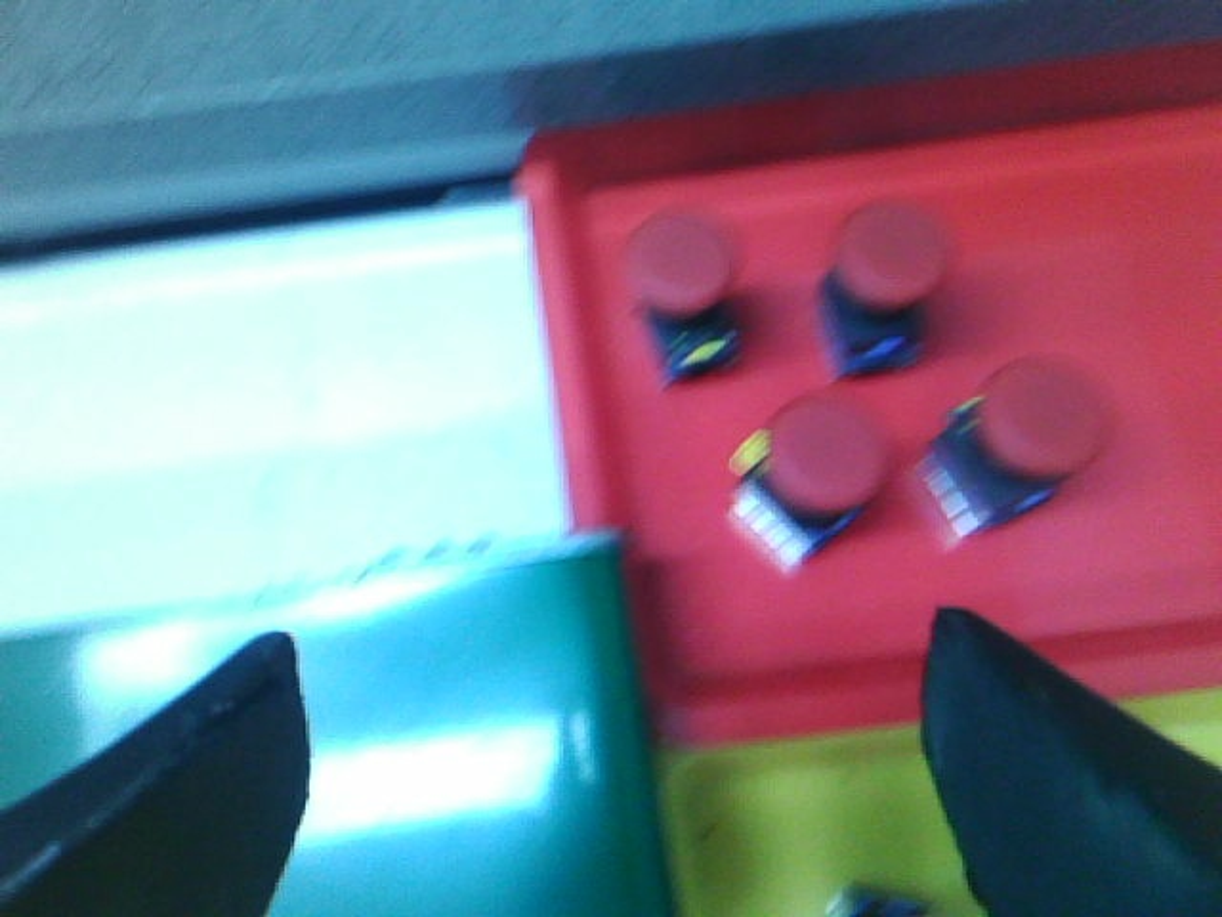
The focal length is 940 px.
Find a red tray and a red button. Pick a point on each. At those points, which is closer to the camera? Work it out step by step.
Red tray: pixel (1089, 224), depth ≈ 38.5 cm
Red button: pixel (829, 447), depth ≈ 28.4 cm
Compare the depths: 28.4 < 38.5
Closer: red button
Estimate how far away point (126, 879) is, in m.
0.075
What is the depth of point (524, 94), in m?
0.331
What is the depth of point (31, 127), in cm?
32.1
